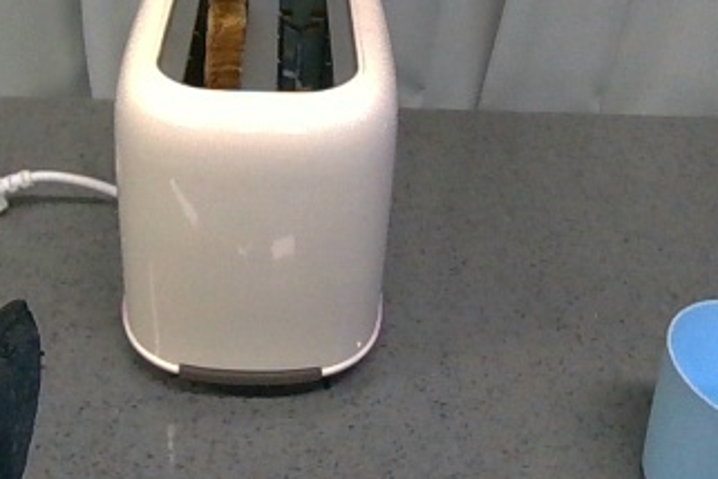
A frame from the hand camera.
Q: How close are the fingertips to the toaster, distance-wise? Answer in millimetres.
A: 281 mm
